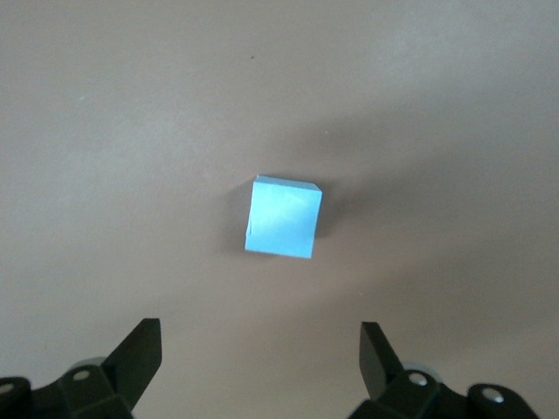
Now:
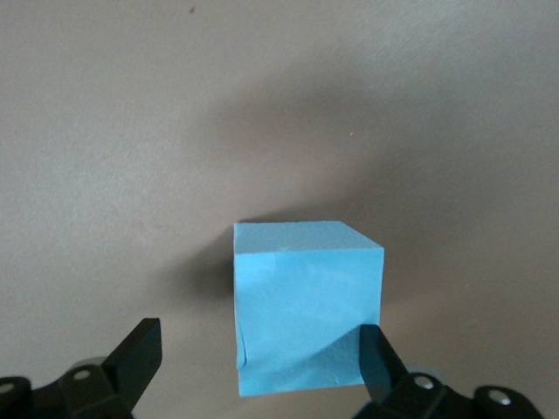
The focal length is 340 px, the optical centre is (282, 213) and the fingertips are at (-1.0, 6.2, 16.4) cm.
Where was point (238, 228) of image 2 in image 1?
[259, 176]
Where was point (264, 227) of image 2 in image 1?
[272, 178]
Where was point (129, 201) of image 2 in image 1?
[203, 151]
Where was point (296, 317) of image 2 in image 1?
[277, 217]
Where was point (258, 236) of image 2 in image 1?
[267, 180]
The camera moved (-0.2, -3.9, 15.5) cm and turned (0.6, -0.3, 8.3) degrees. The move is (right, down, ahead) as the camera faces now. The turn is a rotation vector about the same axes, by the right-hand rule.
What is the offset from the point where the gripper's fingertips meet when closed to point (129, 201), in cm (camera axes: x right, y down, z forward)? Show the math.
In image 1: (203, 151)
Lens distortion: small
Corrected for the turn = (203, 151) rotated by (-0.6, 0.3, -8.3) degrees = (197, 167)
Shift in x = 197 - 129 = 68 px
Pixels from centre = 197 - 282 = -85 px
Depth = (focal length × move right - pixels from centre × move ahead) / shift = (340 × (-0.2) - (-85) × 15.5) / 68 = (-68 - (-1317.5)) / 68 = 1249.5 / 68 = 18.4 cm
Right of the camera = (x - centre x) × depth / focal length = (129 - 282) × 18.4 / 340 = -8.3 cm
Down from the camera = (y - centre y) × depth / focal length = (201 - 213) × 18.4 / 340 = -0.6 cm
Offset = (right, down, depth) - fingertips = (-8.3, -0.6, 18.4) - (-1.0, 6.2, 16.4) = (-7.3, -6.8, 2.0) cm
Is that point where the fingertips would close? no
